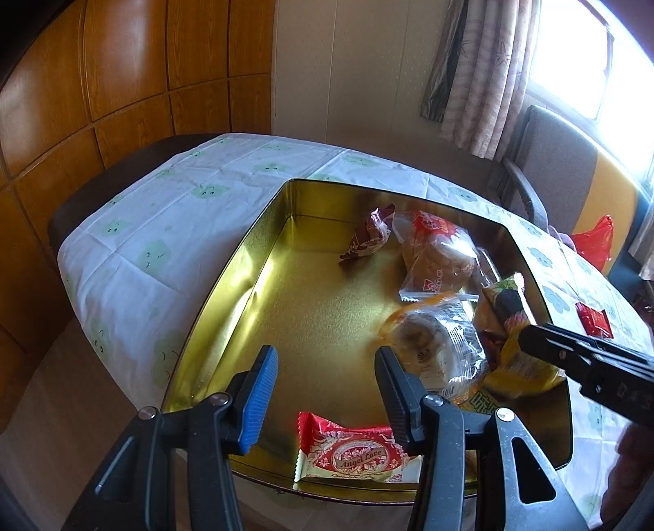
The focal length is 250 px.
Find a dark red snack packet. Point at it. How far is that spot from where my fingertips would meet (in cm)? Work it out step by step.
Where the fingertips would meet: pixel (323, 349), depth ≈ 13.1 cm
Dark red snack packet: pixel (371, 235), depth ≈ 22.9 cm
Ahead = object depth - fingertip depth = 22.9 - 13.1 = 9.8 cm
Right of the fingertips ≈ 4.4 cm
Down from the fingertips ≈ -8.1 cm
Total distance = √(ahead² + right² + down²) = √(9.8² + 4.4² + (-8.1)²) = 13.5 cm
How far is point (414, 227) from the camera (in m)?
0.232
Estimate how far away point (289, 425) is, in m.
0.154
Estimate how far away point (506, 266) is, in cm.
24.0
